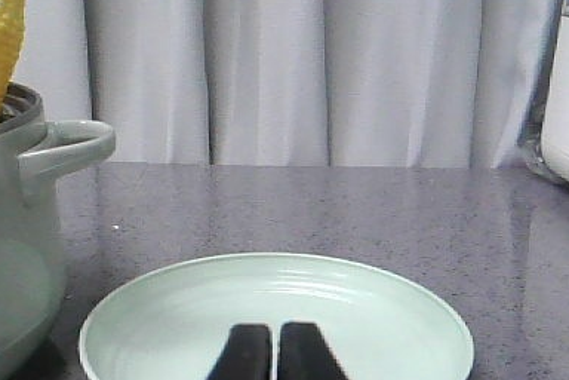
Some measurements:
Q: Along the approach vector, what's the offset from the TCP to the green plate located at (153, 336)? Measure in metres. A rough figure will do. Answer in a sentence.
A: Only counting the approach direction, the green plate located at (153, 336) is forward of the fingertip plane by 0.24m.
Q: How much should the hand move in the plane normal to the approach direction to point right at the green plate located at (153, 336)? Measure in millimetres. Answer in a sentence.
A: Aligning the claw with the green plate located at (153, 336) in the gripper frame takes 65mm left and 143mm down.
